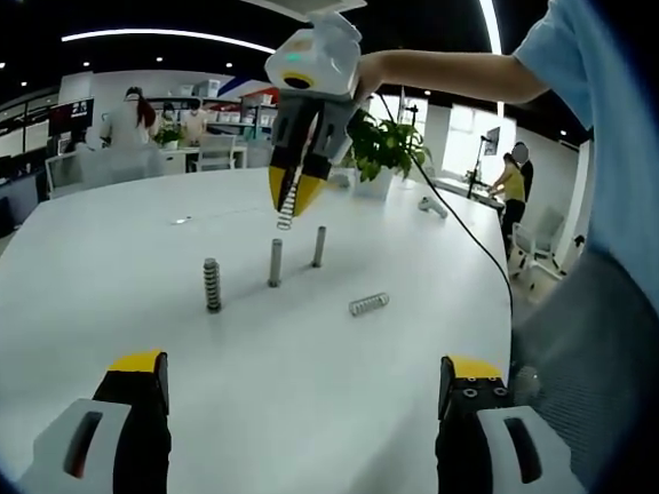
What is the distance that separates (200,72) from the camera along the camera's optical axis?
155.31 inches

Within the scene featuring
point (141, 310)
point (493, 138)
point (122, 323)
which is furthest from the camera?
point (493, 138)

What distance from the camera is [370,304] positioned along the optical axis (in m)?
0.272

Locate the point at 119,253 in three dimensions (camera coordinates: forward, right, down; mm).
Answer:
(271, -325, 10)

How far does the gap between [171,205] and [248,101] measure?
4.107 metres

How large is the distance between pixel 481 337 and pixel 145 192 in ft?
2.902

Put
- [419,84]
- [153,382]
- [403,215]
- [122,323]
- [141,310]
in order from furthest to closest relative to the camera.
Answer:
1. [403,215]
2. [419,84]
3. [141,310]
4. [122,323]
5. [153,382]

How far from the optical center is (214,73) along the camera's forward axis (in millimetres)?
4190

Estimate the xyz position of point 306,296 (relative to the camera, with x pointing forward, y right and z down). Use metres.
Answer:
(0.279, -0.027, 0.059)

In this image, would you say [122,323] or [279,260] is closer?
[122,323]

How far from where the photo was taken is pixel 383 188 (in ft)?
2.830

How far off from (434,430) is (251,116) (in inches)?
191.55

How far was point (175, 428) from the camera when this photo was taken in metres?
0.104

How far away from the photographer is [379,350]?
0.710 feet

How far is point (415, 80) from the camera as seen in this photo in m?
0.235

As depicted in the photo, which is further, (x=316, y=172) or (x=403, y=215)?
(x=403, y=215)

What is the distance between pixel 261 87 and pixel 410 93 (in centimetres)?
376.0

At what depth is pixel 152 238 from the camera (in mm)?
336

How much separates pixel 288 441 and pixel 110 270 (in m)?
0.313

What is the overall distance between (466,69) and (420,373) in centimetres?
35.7

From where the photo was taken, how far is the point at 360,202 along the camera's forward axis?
0.776 metres

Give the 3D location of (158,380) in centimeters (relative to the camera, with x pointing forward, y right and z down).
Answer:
(6.6, -6.5, 5.3)

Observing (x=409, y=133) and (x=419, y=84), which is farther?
(x=409, y=133)
